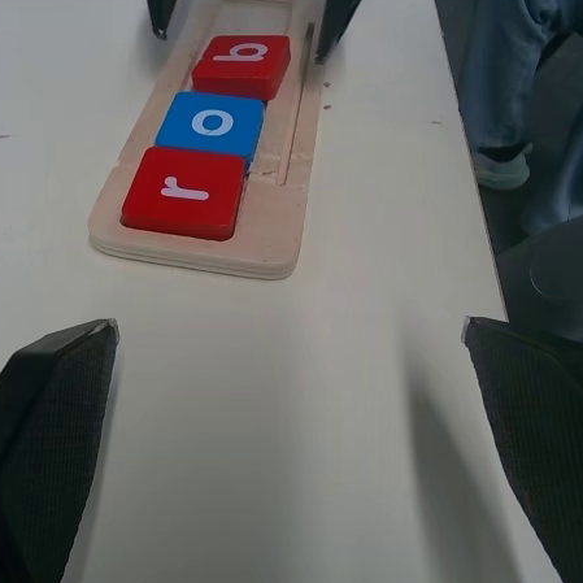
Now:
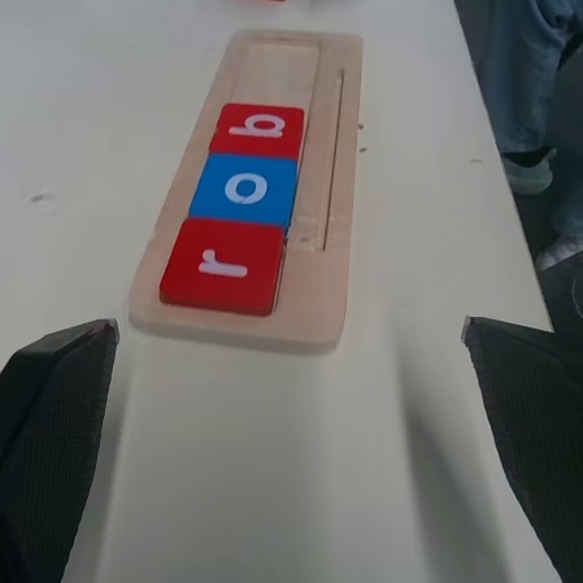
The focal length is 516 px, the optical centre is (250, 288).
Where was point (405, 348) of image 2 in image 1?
[359, 276]
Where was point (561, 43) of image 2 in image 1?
[543, 40]
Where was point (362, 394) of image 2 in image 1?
[314, 315]
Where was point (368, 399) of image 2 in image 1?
[319, 320]
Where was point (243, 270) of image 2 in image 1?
[204, 195]
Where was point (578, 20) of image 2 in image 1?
[561, 17]
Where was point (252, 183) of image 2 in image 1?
[219, 119]
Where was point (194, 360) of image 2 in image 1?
[150, 279]
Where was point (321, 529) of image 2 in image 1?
[265, 433]
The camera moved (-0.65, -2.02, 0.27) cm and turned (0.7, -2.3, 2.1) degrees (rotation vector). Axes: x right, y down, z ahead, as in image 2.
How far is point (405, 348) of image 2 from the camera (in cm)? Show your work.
Match in image 1: (359, 276)
Lens distortion: small
Corrected for the turn = (359, 276) rotated by (-0.7, 2.3, -2.1) degrees = (380, 278)
Parallax in y = 278 − 348 = -70 px
Pixels from centre = 278 − 288 = -10 px
Depth = (focal length × move down − pixels from centre × move ahead) / parallax = (516 × (-2.02) − (-10) × 0.27) / (-70) = (-1042.32 − (-2.7)) / (-70) = -1039.62 / (-70) = 14.9 cm
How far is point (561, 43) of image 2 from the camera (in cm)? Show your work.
Match in image 1: (543, 40)
Lens distortion: too large to triangulate
Depth by eye ≈ 88.8 cm
